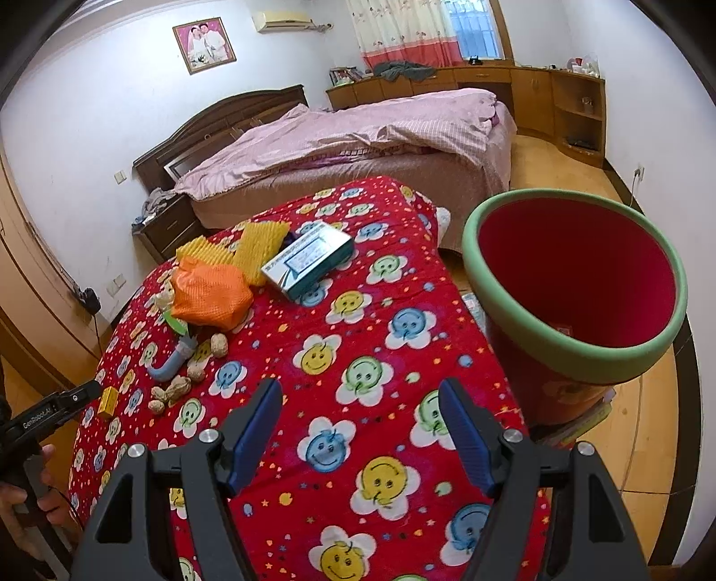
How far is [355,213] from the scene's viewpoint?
1.157 feet

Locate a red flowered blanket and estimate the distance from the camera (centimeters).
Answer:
(358, 322), 21.9 centimeters

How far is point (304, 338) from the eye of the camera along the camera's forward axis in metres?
0.22

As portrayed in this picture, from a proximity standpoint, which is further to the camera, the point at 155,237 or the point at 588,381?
the point at 155,237

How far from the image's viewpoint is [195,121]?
63.35 inches

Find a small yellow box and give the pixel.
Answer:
[108,402]

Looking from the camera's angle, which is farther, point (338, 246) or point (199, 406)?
point (338, 246)

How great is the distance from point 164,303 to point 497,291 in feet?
1.26

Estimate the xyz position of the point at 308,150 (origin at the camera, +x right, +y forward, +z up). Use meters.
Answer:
(-0.212, 1.003, 0.674)

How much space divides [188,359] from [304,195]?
3.230ft

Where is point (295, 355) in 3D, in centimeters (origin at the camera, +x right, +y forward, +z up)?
(-5.1, 21.5, -3.6)

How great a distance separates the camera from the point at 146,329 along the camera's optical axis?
329mm

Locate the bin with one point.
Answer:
(645, 358)

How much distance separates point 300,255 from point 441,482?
9.19 inches

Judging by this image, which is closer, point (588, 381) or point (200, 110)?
point (588, 381)

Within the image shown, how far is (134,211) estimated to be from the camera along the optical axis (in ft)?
4.84

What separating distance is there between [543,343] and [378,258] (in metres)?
0.17

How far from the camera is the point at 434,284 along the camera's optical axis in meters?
0.22

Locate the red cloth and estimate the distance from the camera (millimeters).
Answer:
[358,349], 201 millimeters

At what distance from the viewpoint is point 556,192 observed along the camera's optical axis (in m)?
0.25

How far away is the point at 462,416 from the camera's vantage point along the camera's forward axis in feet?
0.28
